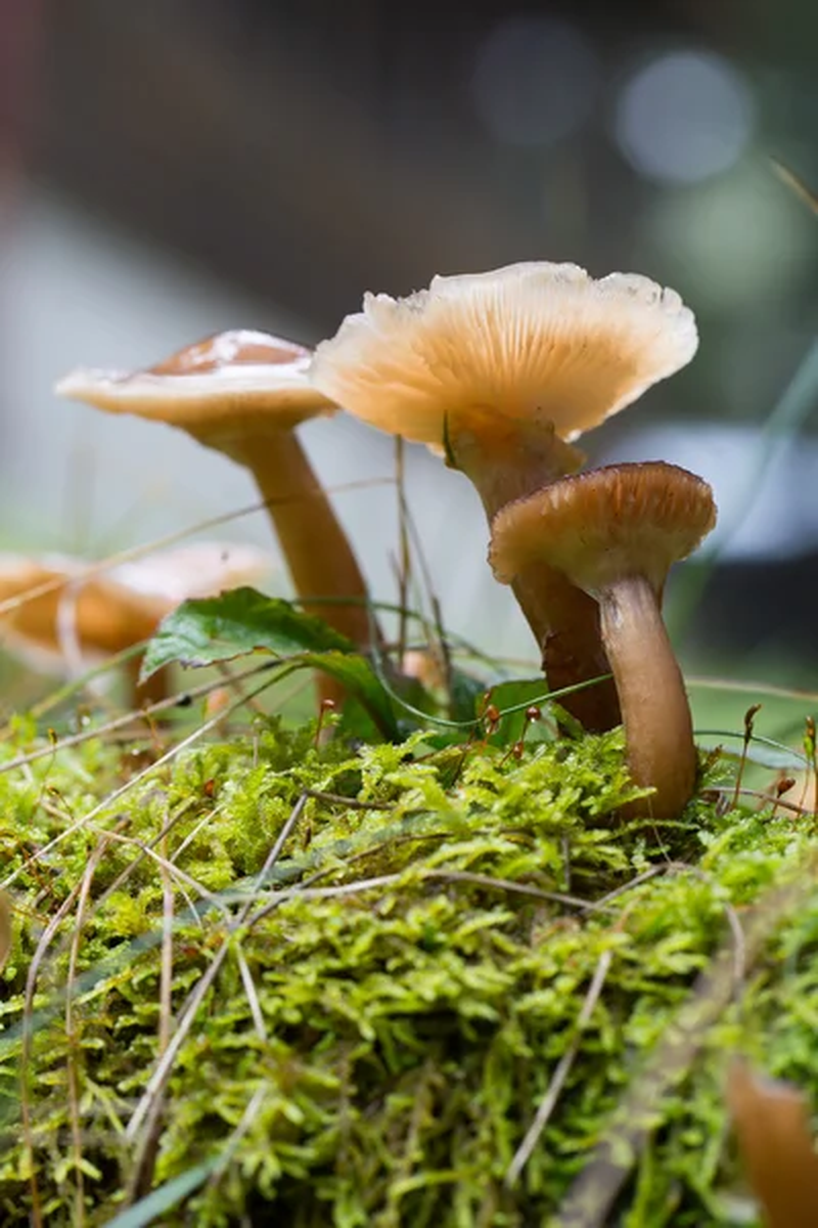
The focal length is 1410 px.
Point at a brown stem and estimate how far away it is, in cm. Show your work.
Pixel: (540, 584)
Endpoints: (500, 432), (602, 731)
Size in the image = √((602 − 500)² + (731 − 432)²) = 316 px
Real size ≈ 5.3 cm
Depth = focal length × real size ÷ size in the image = 1410 × 5.3 ÷ 316 = 23.6 cm
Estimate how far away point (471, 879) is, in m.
0.188
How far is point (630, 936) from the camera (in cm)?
18.0
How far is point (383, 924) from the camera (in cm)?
18.5
